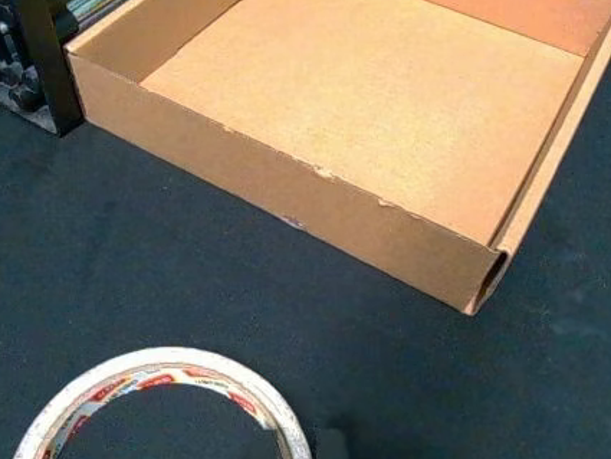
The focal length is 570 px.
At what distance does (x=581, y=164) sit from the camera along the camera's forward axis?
0.905ft

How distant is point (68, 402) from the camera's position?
0.176 m

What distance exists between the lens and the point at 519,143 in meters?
0.281

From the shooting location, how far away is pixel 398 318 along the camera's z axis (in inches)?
8.47

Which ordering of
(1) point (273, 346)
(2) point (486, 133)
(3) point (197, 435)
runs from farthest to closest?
1. (2) point (486, 133)
2. (1) point (273, 346)
3. (3) point (197, 435)

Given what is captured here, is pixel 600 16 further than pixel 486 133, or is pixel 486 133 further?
pixel 600 16

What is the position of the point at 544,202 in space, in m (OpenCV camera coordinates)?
(0.106, -0.012, 0.259)

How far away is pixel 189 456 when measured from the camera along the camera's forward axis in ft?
0.581

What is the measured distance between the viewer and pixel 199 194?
9.75 inches

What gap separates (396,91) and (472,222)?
89 millimetres

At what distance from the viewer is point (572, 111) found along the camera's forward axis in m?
0.239

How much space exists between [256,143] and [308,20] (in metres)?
0.149

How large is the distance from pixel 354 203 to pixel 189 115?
7.5 cm

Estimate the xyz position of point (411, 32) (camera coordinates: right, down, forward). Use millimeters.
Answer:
(60, -112, 334)

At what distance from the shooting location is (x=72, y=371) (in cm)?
19.2

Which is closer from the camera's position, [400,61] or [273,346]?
[273,346]

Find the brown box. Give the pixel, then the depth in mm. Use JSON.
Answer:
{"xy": [289, 199], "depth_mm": 229}

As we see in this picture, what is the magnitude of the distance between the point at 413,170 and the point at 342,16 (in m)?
0.125
